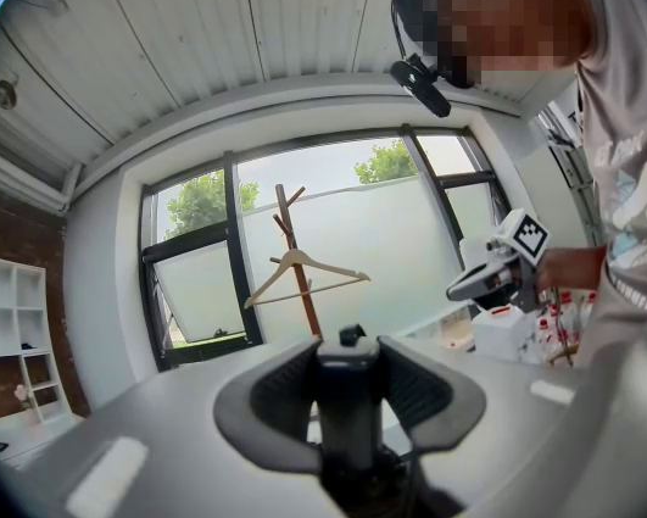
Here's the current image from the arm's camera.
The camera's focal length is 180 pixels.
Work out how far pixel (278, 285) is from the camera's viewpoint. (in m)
The depth is 1.34m.
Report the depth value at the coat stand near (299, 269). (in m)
Approximately 0.62m.
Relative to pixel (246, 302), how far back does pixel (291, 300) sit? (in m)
I'd say 0.69m.
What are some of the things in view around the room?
Windows, a hanger on a wooden stand, white shelves, a person and a gripper.
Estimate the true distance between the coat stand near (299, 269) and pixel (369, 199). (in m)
Straight line: 1.08m.
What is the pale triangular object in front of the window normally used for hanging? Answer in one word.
Clothes
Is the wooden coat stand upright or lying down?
The wooden coat stand is upright.
